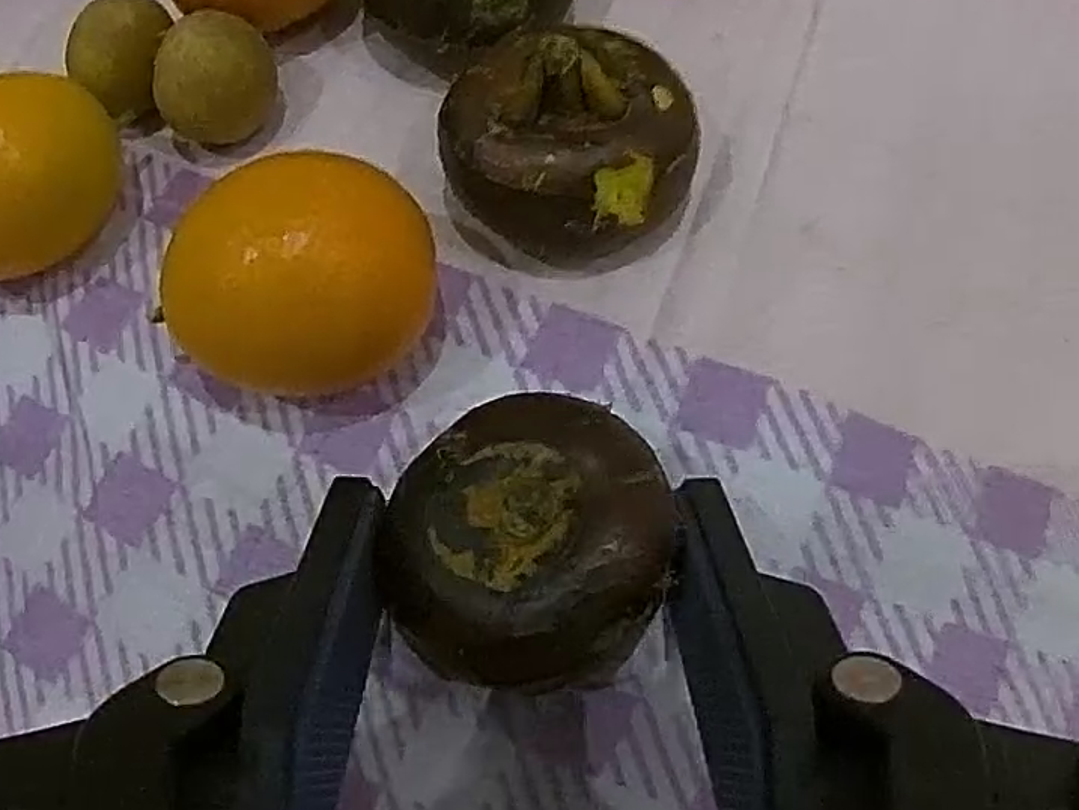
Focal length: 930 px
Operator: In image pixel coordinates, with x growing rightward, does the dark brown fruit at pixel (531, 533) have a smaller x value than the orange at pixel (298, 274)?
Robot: No
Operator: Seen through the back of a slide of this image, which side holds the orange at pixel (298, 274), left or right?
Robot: Right
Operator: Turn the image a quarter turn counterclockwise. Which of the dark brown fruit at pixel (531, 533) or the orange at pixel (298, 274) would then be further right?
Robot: The dark brown fruit
